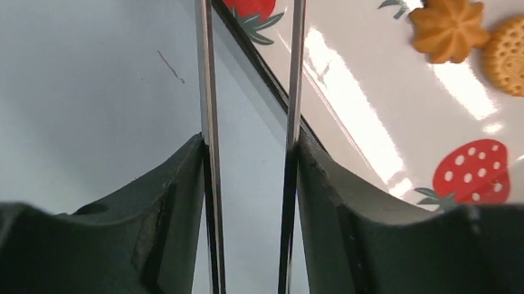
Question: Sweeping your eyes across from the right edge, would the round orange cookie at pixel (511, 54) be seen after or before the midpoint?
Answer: Before

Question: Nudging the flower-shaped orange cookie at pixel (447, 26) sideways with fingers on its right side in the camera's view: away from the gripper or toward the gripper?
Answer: Toward the gripper

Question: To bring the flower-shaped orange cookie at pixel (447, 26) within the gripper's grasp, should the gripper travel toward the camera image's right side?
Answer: Yes

